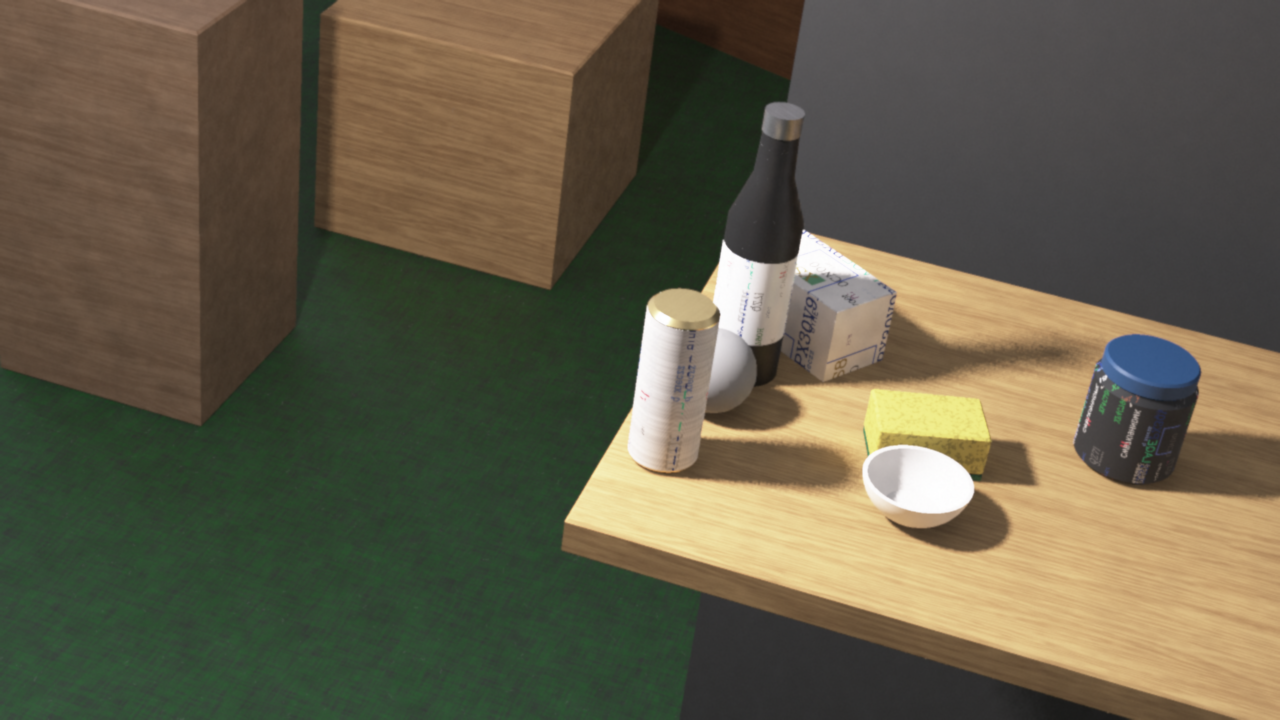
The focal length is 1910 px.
Input: I want to know how far the bowl seen at 916,485 is from the camera. Measure in m.
Output: Depth: 1.44m.
Input: Need depth of the sponge seen at 929,426 from the camera. Measure in m.
Output: I'd say 1.45m.
Input: Quick one: the can seen at 673,380 nearer the lens than the point at 360,438? (yes/no)
Output: yes
Input: Is the gap between the camera and the point at 912,513 smaller than 0.7m? (yes/no)
Output: no
Input: The point at 939,474: less than 3.3m from camera? (yes/no)
Output: yes
